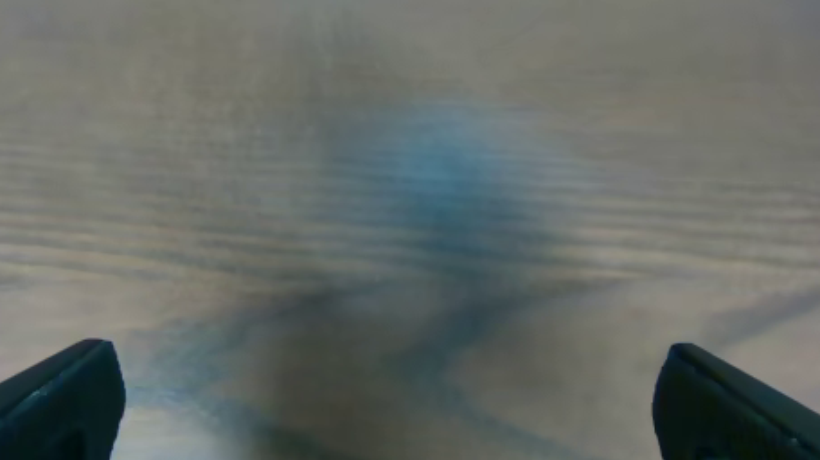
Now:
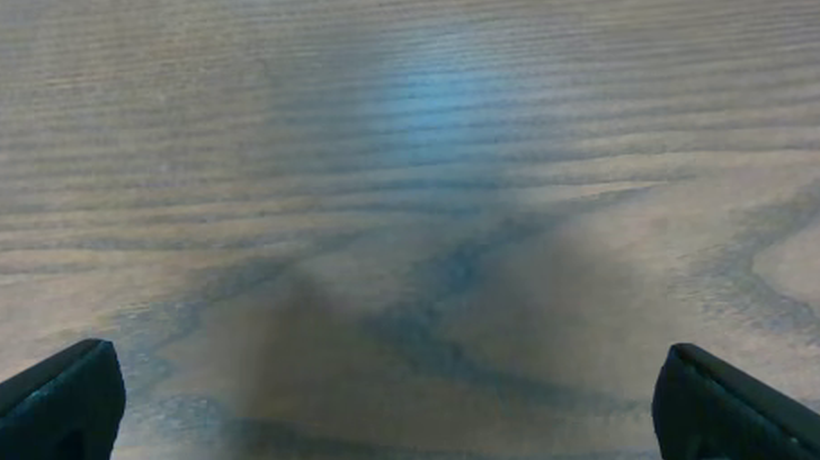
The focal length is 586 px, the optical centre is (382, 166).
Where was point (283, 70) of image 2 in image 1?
[338, 128]
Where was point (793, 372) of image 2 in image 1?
hidden
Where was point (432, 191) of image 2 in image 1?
[452, 254]
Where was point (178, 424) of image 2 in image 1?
[218, 422]
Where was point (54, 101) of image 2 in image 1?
[139, 124]
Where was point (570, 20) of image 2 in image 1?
[589, 120]
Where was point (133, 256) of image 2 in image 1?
[194, 272]
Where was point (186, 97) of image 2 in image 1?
[252, 139]
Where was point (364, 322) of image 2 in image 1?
[381, 359]
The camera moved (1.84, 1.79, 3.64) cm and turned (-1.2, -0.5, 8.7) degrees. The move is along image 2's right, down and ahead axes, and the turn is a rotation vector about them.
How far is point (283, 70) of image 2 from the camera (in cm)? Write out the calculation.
Match in image 1: (338, 128)
Lens distortion: small
Without the rotation = (338, 128) rotated by (1.2, 0.5, -8.7) degrees = (337, 122)
Shift in x = 337 - 283 = 54 px
Pixels from centre = 337 - 382 = -45 px
Depth = (focal length · move right - pixels from centre · move ahead) / shift = (586 · 1.84 - (-45) · 3.64) / 54 = (1078.24 - (-163.8)) / 54 = 1242.04 / 54 = 23.0 cm
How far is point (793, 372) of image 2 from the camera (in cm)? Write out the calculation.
Match in image 1: hidden, so can't triangulate
Depth by eye ≈ 18.1 cm
